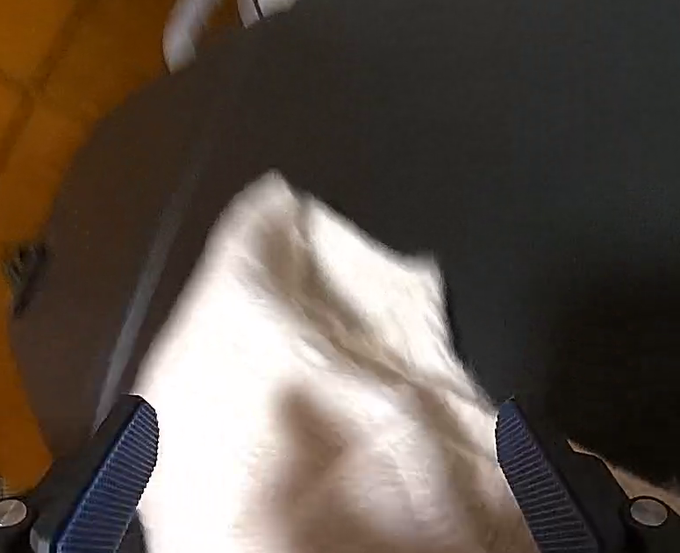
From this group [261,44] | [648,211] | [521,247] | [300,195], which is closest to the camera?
[648,211]

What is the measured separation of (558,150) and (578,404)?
101 millimetres

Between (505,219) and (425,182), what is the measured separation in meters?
0.05

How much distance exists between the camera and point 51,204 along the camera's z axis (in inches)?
49.03

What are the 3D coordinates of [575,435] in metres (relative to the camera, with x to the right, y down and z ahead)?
(0.075, 0.051, 0.156)

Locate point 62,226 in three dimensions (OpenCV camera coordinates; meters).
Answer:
(-0.538, -0.096, 0.950)

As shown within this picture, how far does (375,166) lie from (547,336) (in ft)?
0.47

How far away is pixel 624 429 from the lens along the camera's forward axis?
14.5cm

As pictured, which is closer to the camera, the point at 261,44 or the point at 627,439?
the point at 627,439

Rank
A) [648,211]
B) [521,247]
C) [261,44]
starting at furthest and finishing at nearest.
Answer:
[261,44] > [521,247] > [648,211]

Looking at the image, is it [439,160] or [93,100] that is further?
[93,100]

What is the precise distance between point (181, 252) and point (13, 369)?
107.4 centimetres

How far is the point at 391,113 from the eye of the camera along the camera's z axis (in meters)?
0.29

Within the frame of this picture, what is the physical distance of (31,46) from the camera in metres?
1.16

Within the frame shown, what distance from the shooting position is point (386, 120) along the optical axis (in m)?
0.29

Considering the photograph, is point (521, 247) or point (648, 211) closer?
point (648, 211)

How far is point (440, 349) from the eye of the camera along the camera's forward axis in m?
0.20

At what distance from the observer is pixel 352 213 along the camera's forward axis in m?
0.29

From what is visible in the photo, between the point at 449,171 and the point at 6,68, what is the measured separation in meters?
1.36

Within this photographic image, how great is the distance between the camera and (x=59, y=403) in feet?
1.85

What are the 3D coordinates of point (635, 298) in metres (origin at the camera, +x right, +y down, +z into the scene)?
(0.097, 0.008, 0.158)

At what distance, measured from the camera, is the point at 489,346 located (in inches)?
7.67

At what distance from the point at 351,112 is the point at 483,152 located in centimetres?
11.6
